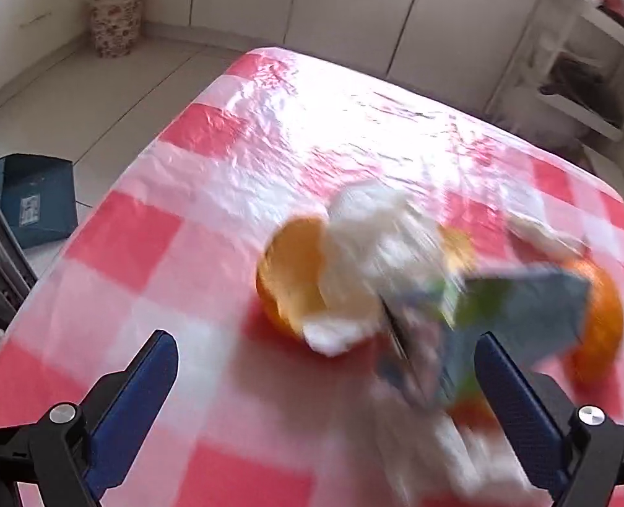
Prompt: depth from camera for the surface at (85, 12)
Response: 99.1 cm

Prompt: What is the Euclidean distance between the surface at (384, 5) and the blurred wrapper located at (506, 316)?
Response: 115.4 cm

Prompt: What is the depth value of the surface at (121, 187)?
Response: 22.0 cm

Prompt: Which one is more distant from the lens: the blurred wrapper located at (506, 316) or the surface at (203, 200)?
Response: the surface at (203, 200)

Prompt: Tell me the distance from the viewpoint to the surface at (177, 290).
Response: 19.0 cm

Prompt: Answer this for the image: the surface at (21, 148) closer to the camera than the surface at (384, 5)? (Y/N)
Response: Y

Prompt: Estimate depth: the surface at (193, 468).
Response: 13.9 cm

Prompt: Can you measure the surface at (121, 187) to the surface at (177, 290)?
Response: 8.5 cm

